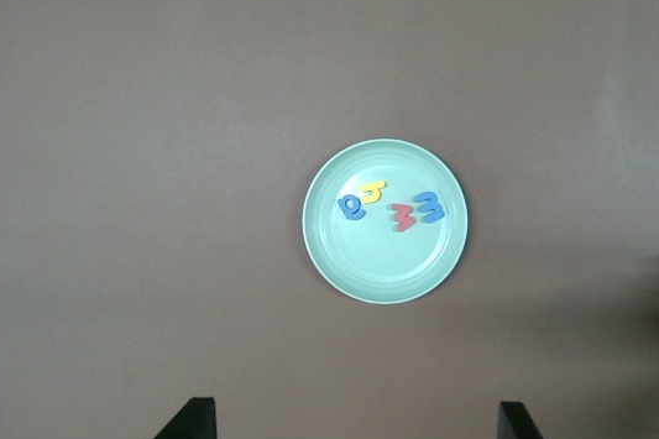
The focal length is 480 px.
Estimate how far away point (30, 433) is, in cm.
63.7
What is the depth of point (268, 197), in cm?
60.2
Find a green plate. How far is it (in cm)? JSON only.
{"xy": [382, 254], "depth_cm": 59.9}
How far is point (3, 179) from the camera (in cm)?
60.5
